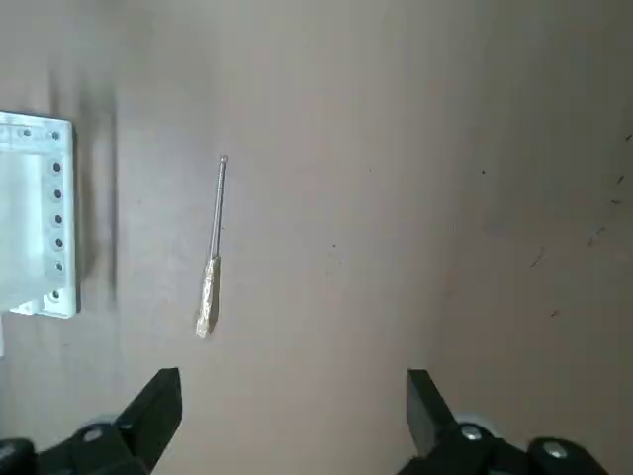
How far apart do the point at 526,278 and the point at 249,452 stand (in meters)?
0.37

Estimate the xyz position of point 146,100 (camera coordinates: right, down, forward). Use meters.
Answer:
(-0.170, -0.138, 0.379)

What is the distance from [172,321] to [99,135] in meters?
0.21

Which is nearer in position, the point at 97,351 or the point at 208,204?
the point at 208,204

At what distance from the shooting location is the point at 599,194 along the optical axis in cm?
34.1

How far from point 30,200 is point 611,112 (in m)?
0.56

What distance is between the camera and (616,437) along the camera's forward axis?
1.272ft

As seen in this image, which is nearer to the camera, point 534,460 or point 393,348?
point 534,460

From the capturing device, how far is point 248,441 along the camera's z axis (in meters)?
0.45

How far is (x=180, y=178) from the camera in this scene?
0.39 m

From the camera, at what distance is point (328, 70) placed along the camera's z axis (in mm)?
350

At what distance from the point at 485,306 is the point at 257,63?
32.1cm

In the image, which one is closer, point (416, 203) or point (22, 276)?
point (416, 203)

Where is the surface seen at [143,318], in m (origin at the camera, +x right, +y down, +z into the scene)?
(-0.197, 0.090, 0.433)

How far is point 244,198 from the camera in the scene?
0.39 metres

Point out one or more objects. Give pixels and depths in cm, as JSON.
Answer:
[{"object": "brush", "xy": [213, 252], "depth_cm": 40.4}]

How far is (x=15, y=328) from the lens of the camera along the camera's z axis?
1.510ft

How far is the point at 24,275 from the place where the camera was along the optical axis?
15.62 inches
